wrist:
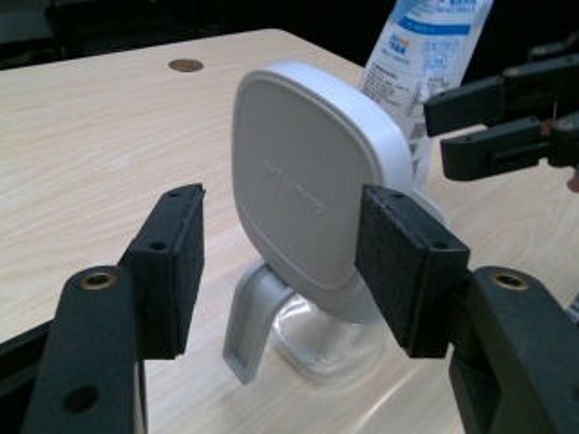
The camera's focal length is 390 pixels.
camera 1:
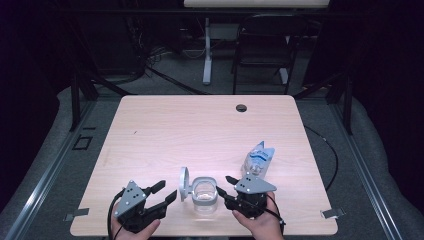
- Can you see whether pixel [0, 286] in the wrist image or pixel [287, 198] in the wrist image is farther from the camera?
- Pixel [0, 286] in the wrist image
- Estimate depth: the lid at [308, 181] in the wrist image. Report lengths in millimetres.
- 133 millimeters
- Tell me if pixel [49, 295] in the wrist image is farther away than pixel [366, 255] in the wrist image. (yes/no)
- Yes
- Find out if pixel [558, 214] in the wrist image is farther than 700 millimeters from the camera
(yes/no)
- No
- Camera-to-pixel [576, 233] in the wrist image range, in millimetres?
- 389 millimeters
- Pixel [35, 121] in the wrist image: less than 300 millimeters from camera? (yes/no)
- No
